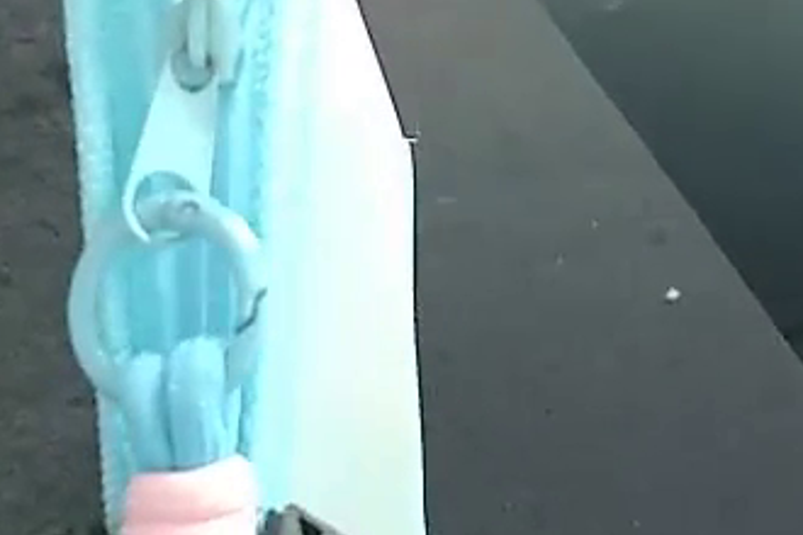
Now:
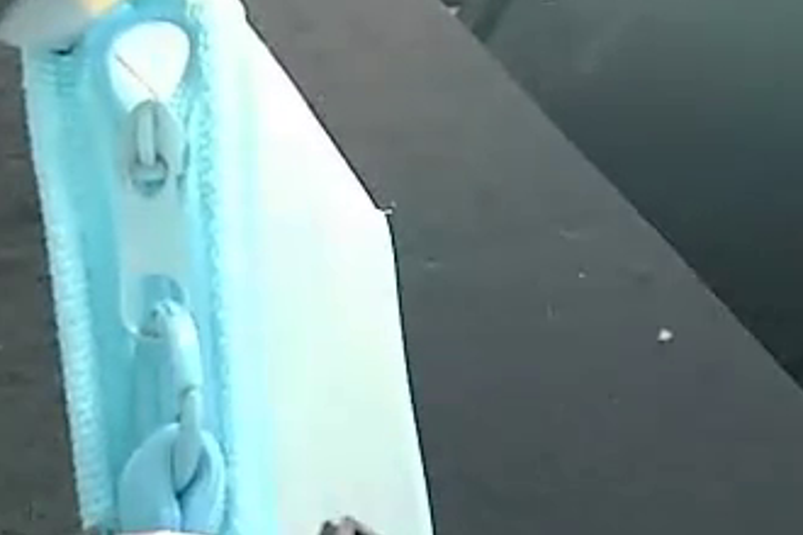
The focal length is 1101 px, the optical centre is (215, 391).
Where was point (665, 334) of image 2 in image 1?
[673, 293]
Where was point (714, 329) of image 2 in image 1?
[720, 293]
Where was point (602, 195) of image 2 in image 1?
[623, 143]
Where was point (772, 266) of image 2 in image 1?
[774, 230]
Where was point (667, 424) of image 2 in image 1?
[665, 387]
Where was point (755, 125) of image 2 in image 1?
[779, 83]
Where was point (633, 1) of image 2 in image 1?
out of view
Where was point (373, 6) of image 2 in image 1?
out of view
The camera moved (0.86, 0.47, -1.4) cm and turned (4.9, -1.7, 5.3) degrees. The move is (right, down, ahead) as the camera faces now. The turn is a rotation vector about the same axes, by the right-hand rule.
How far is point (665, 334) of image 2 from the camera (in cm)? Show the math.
Same point in image 1: (673, 293)
Lens distortion: small
Without the rotation = (673, 293) rotated by (-4.9, 1.7, -5.3) degrees = (702, 343)
Parallax in x = 702 − 665 = 37 px
Pixels from centre = 702 − 215 = 487 px
Depth = (focal length × move right − pixels from centre × move ahead) ÷ parallax = (1101 × 0.86 − 487 × (-1.4)) ÷ 37 = (946.86 − (-681.8)) ÷ 37 = 1628.66 ÷ 37 = 44.0 cm
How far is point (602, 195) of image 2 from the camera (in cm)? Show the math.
Same point in image 1: (623, 143)
Lens distortion: small
Without the rotation = (623, 143) rotated by (-4.9, 1.7, -5.3) degrees = (633, 200)
Parallax in x = 633 − 602 = 31 px
Pixels from centre = 633 − 215 = 418 px
Depth = (focal length × move right − pixels from centre × move ahead) ÷ parallax = (1101 × 0.86 − 418 × (-1.4)) ÷ 31 = (946.86 − (-585.2)) ÷ 31 = 1532.06 ÷ 31 = 49.4 cm
